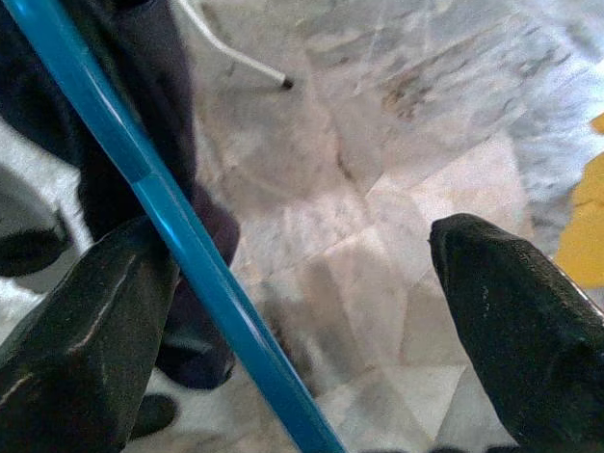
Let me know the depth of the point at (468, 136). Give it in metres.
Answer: 1.051
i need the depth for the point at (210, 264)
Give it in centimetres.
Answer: 8.2
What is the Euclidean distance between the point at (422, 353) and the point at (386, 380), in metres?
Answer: 0.098
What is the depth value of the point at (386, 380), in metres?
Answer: 0.795
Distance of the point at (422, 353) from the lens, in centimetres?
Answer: 82.3
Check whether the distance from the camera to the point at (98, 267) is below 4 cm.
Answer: No
